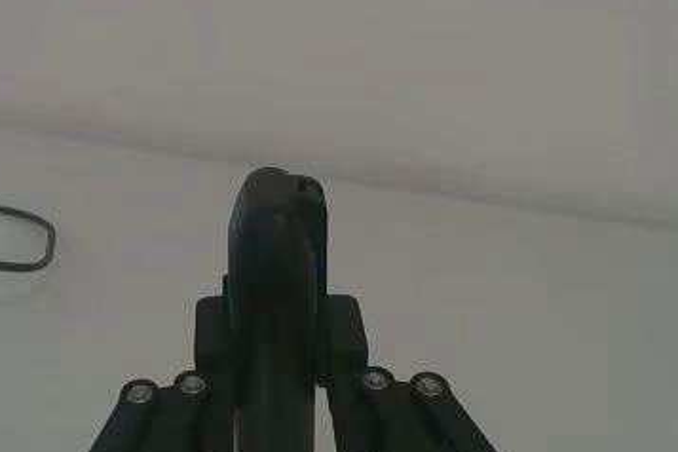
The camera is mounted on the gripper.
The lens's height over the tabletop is 26.2 cm.
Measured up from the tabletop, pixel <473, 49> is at 10.9 cm.
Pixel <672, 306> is 0.0 cm above the tabletop.
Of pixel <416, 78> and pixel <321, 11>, pixel <416, 78> is lower.
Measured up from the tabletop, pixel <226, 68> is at 7.4 cm.
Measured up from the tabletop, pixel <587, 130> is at 6.0 cm.
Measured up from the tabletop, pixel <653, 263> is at 0.0 cm.
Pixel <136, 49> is 8.1 cm above the tabletop.
